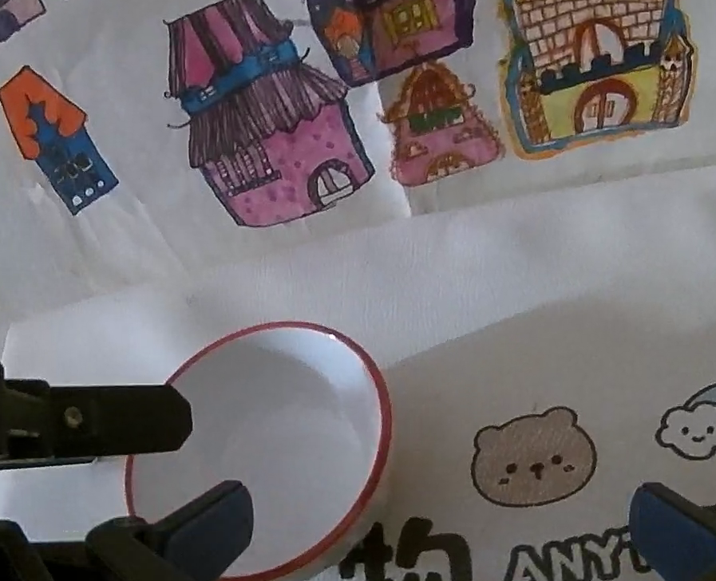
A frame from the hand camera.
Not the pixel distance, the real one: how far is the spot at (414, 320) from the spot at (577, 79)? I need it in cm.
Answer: 12.0 centimetres
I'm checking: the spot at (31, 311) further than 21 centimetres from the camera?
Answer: yes
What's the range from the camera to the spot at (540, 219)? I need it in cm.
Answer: 24.7 centimetres
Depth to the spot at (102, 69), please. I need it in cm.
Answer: 22.8 centimetres
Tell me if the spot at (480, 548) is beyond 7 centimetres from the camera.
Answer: yes
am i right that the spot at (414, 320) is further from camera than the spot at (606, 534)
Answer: yes
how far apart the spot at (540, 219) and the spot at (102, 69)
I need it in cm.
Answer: 20.3 centimetres
